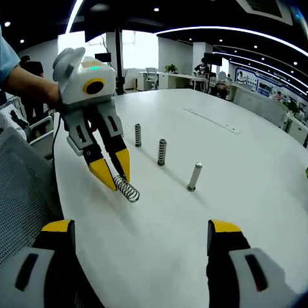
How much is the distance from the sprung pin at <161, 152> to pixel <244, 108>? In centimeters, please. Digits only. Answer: 96.8
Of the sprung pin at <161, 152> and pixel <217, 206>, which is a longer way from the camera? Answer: sprung pin at <161, 152>
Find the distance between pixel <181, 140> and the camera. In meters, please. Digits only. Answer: 0.375
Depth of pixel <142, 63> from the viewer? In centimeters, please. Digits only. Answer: 404.3
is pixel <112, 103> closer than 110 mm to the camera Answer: No.
